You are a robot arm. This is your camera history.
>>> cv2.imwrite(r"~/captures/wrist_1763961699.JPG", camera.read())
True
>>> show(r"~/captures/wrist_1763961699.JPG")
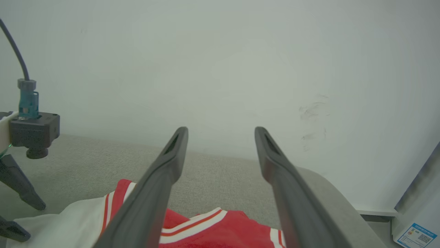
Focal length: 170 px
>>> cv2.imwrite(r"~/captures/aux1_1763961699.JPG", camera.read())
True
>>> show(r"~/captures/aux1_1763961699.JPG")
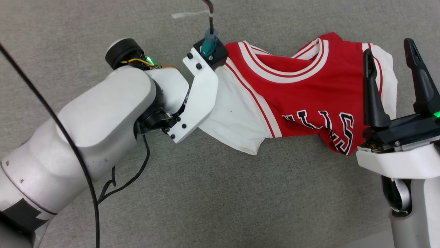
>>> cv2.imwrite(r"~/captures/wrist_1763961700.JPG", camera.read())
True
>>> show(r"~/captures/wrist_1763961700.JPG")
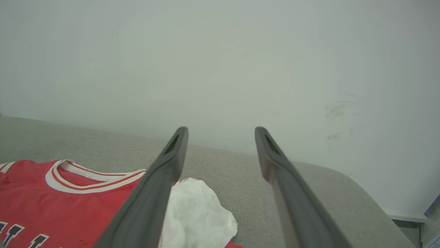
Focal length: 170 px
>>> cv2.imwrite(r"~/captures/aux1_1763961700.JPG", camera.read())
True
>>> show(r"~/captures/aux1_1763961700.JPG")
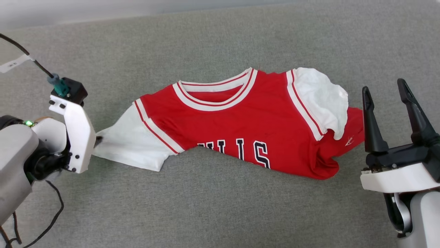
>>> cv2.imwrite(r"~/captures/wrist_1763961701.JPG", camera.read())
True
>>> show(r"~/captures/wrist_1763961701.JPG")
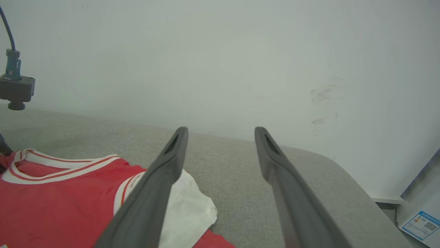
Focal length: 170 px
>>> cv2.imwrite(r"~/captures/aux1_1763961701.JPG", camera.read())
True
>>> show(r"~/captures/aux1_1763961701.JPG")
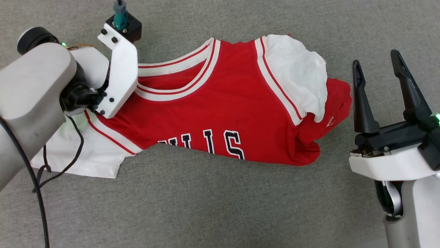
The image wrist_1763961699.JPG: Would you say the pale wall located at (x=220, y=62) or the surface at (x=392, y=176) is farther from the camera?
surface at (x=392, y=176)

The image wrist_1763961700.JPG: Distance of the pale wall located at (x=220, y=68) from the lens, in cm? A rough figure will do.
52

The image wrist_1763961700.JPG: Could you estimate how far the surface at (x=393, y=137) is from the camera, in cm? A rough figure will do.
54

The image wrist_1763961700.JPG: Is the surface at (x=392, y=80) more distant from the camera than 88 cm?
No

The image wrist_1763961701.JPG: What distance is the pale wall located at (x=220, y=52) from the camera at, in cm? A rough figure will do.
48

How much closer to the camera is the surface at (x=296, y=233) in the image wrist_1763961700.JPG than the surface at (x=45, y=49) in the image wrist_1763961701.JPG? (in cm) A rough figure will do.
44

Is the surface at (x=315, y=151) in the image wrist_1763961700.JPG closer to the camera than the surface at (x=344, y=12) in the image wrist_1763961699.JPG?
No

